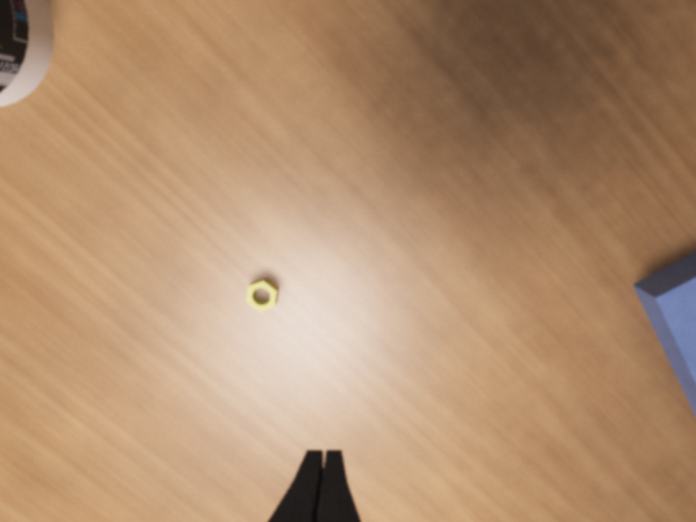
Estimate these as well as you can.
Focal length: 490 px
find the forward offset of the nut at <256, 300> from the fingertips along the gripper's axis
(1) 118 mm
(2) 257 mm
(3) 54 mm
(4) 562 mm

1

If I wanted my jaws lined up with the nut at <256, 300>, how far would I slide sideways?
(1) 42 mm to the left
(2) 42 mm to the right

1

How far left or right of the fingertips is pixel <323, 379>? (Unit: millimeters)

13 mm to the left

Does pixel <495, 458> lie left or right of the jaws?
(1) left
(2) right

2

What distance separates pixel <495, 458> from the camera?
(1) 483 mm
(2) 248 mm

2

